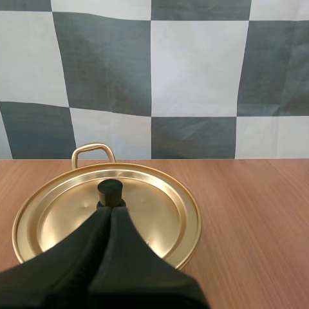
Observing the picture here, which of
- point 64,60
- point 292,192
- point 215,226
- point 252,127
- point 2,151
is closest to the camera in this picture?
point 215,226

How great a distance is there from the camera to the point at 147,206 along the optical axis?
255 mm

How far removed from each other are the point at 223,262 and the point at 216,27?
1.154ft

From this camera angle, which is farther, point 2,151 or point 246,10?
point 2,151

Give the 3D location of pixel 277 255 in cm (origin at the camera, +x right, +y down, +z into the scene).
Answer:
(13.7, 11.3, 28.5)

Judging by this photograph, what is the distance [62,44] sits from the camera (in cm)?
40.4

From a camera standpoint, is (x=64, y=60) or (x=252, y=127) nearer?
(x=64, y=60)

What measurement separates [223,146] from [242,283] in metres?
0.265

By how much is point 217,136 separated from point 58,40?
12.69 inches

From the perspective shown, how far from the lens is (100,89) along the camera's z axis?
43.5 cm

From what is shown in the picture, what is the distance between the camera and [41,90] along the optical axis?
452mm

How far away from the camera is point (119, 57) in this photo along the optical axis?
415mm

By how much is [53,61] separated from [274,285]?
44.5 cm

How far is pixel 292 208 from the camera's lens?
35.6 cm

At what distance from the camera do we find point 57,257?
69 millimetres

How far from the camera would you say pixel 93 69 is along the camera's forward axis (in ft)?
1.380

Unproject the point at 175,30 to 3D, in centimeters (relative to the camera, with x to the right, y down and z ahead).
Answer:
(3.4, -20.3, 40.9)

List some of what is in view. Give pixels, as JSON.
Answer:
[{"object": "loop handle", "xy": [92, 152]}, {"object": "black knob", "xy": [110, 190]}]
